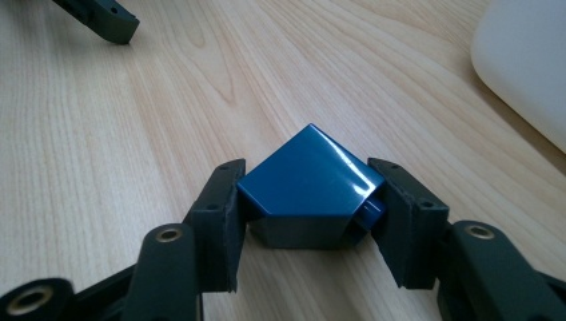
1. Determine whether the white bin seen at (527,68) is positioned farther from the camera than pixel (127,82). Reply YES or NO.
NO
2. Report the depth value at pixel (278,113). I need it in cm. Digits only.
13.9
3. Would you say pixel (407,298) sits under 20 cm away from the camera? Reply YES or NO.
YES
4. Find the real distance, not the image one, between the white bin seen at (527,68) and pixel (377,252). I need it in cm. Digits only.
9.8
5. Any idea how far pixel (405,75) is from pixel (127,82) (cm)? Digits only.
14.6
6. pixel (276,233) or pixel (162,175) nearer to camera
pixel (276,233)
7. Is pixel (405,75) or is pixel (377,252) the farther one from the camera?
pixel (405,75)
